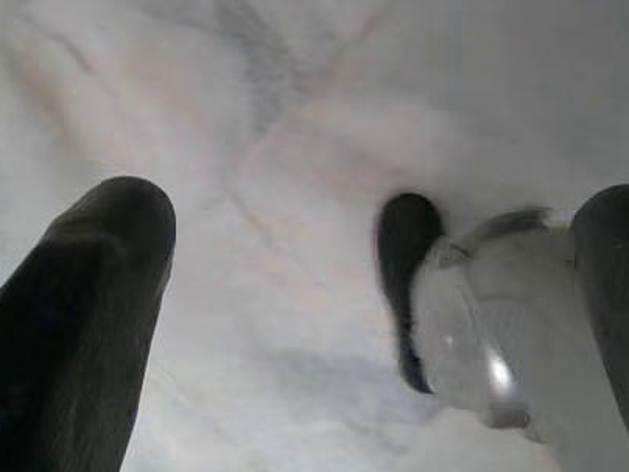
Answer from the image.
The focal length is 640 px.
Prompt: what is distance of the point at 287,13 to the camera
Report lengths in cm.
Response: 59.7 cm.

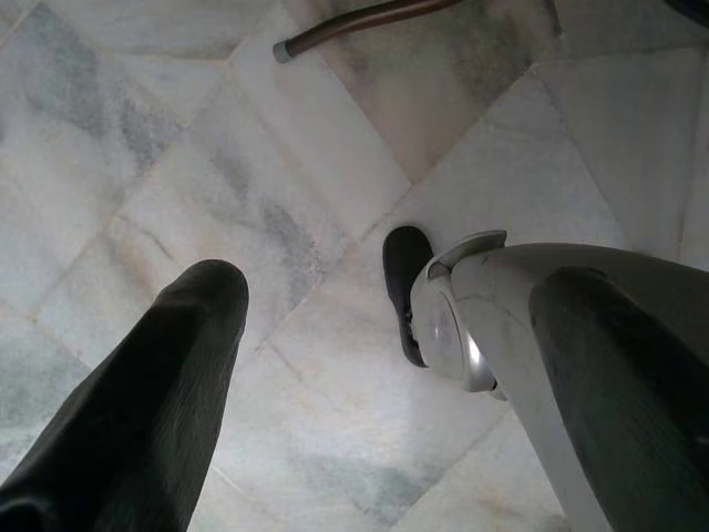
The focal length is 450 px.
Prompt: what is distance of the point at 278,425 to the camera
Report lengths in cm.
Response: 63.0 cm.

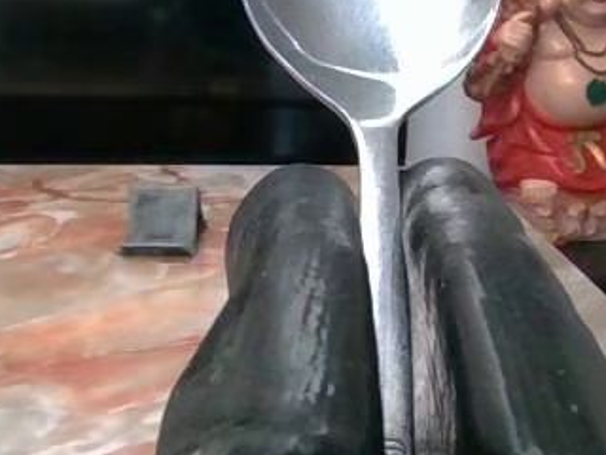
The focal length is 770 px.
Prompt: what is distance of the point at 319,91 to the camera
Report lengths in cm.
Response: 11.4 cm.

